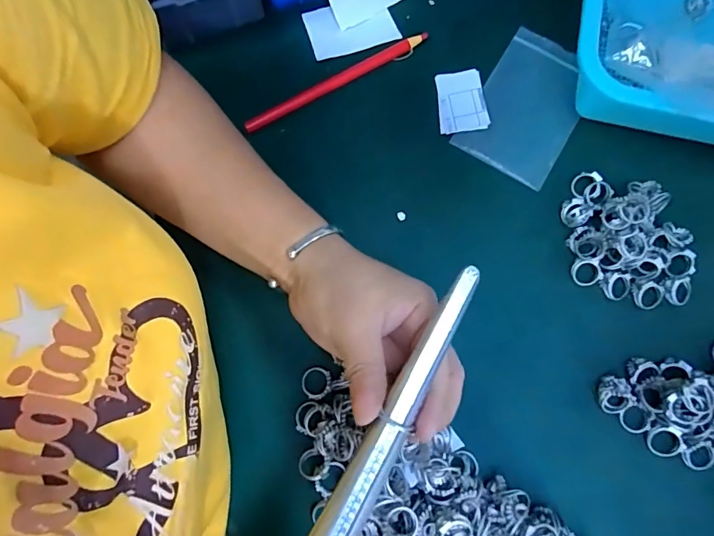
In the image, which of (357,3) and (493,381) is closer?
(493,381)

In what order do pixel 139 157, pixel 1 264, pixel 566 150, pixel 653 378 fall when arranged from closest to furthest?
pixel 1 264 → pixel 139 157 → pixel 653 378 → pixel 566 150

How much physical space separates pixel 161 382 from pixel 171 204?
121mm

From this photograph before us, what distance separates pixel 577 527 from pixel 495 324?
0.145 m

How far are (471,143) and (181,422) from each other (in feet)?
0.926

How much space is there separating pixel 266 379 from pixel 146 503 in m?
0.132

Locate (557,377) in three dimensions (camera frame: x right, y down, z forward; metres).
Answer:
(0.145, 0.079, 0.321)

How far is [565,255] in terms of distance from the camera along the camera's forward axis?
339 mm

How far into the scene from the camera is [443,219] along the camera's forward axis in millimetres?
345

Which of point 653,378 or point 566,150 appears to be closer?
point 653,378

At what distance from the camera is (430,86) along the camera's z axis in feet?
1.202

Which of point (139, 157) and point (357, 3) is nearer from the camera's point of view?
point (139, 157)

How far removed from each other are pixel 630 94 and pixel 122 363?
32.9cm

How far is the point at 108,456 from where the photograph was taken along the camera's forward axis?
0.599ft

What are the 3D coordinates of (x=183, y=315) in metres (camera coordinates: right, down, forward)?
(-0.085, 0.023, 0.218)

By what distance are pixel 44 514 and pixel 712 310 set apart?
41.7 cm

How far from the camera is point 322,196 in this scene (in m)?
0.351

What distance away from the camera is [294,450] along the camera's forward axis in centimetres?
31.1

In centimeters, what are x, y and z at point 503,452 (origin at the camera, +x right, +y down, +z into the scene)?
(10.3, 12.9, 31.1)

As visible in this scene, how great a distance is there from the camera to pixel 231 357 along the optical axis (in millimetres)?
326

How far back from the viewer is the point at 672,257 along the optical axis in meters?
0.324

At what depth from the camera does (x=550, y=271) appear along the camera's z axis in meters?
0.337

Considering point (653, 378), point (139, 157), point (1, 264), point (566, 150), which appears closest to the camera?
point (1, 264)
